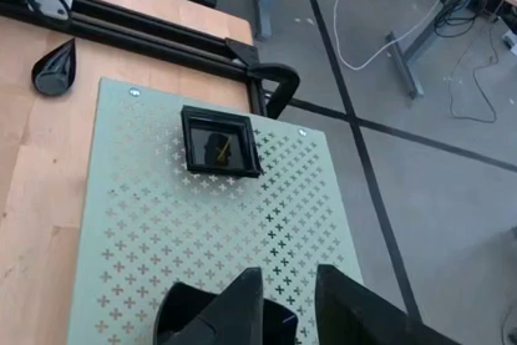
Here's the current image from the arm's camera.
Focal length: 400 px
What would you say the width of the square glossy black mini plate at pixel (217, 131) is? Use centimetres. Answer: About 6.1 cm across.
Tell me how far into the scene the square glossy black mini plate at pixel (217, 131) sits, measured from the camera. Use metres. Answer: The camera is 0.351 m from the square glossy black mini plate at pixel (217, 131).
